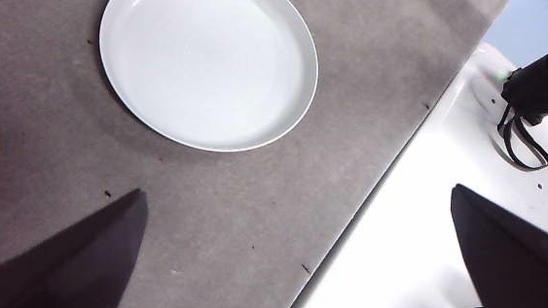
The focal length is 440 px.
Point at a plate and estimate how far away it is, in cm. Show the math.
Position in the image: (207, 52)
Edge pixels: (105, 7), (312, 102)
Apparent span = √((312 - 105)² + (102 - 7)²) = 228 px
Physical span ≈ 18.9 cm
Depth = focal length · physical span / apparent span = 440 · 18.9 / 228 = 36.5 cm
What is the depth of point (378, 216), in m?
0.399
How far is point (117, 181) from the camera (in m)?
0.320
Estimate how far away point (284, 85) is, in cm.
41.0
